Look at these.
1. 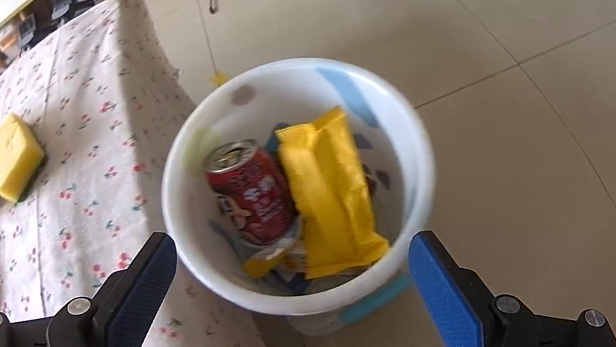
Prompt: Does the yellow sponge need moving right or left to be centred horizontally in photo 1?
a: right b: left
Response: a

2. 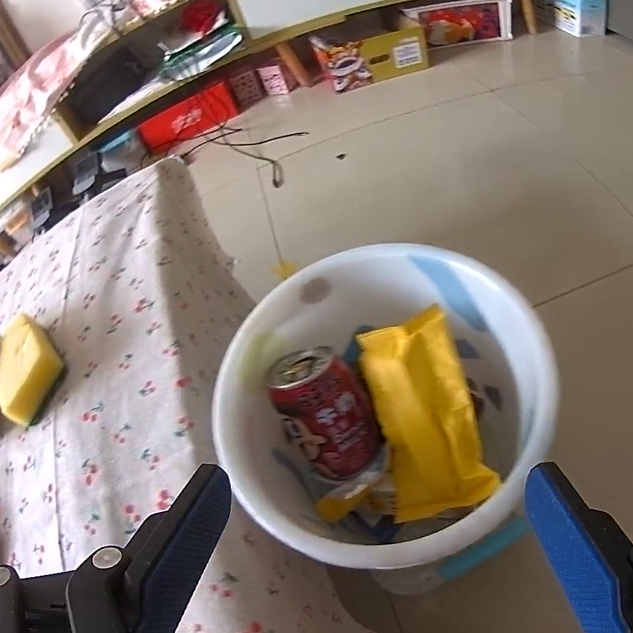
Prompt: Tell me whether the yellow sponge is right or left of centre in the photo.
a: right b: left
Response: b

